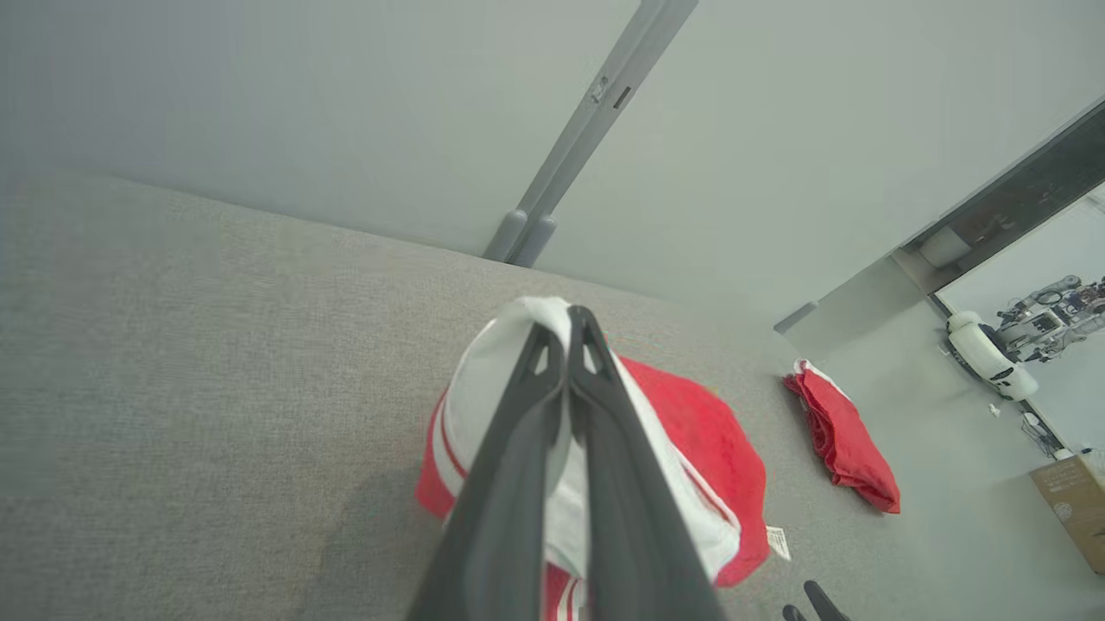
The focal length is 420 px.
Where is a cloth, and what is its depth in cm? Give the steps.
Location: (846, 440)
Edges: (797, 362), (882, 511)
Size in the image = √((882 − 797)² + (511 − 362)²) = 172 px
Real size ≈ 20.1 cm
Distance from the camera = focal length × real size ÷ size in the image = 420 × 20.1 ÷ 172 = 49.1 cm
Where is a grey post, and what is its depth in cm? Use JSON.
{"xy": [569, 137], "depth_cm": 65.5}
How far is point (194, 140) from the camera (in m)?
0.530
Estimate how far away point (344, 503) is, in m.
0.232
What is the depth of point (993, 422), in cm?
230.5
